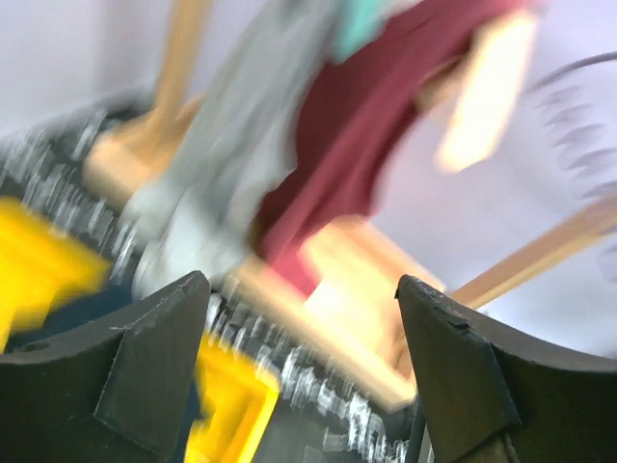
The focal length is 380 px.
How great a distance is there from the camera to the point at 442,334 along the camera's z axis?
10.5cm

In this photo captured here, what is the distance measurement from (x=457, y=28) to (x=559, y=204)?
45.5cm

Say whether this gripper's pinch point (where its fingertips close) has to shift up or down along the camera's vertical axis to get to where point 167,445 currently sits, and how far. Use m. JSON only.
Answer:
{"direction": "down", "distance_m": 0.041}

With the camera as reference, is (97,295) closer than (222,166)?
Yes

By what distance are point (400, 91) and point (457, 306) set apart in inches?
9.87

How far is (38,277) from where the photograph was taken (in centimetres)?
42.6

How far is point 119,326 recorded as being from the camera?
0.291 ft

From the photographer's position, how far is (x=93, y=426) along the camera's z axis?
69mm

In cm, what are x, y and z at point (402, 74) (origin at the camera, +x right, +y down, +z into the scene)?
(7.7, -13.4, 31.3)

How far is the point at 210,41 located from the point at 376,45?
1.465ft

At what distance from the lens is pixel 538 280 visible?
69.1 centimetres

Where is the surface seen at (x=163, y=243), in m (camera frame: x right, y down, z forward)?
(-0.195, 0.011, 0.500)

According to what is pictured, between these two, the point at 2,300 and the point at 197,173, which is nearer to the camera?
the point at 2,300

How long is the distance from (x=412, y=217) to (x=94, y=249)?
0.53m

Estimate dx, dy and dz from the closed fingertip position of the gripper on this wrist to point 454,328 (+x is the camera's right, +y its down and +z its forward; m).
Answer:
(0.039, 0.005, -0.053)

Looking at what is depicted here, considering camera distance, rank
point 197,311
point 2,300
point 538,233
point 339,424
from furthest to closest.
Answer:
point 538,233 → point 339,424 → point 2,300 → point 197,311

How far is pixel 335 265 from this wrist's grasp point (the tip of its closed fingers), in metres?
0.51

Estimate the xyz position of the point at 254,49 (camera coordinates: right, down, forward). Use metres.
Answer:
(-0.065, -0.215, 0.434)

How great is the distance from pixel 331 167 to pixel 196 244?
0.23 meters

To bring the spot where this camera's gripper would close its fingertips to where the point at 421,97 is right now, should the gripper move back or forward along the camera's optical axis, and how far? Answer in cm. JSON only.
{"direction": "forward", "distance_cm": 15.8}

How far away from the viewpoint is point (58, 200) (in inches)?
19.36

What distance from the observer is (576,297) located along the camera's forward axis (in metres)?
0.68

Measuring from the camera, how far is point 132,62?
0.63 meters

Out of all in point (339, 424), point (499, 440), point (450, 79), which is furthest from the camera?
point (339, 424)

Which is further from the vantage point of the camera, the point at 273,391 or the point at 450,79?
the point at 273,391

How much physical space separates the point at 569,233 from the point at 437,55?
27.1cm

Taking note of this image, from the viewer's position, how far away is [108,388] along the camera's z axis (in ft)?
0.24
